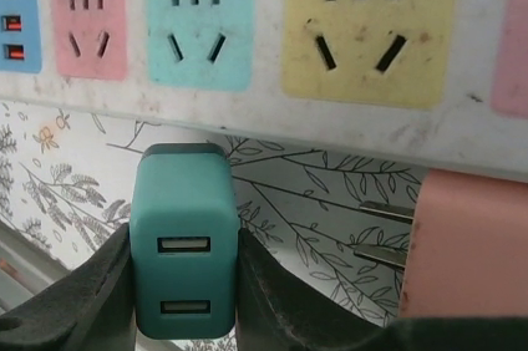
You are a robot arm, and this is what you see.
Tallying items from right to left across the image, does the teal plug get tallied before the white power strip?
no
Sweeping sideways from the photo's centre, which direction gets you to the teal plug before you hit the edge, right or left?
left
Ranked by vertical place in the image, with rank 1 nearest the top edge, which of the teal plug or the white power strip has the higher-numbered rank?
the teal plug
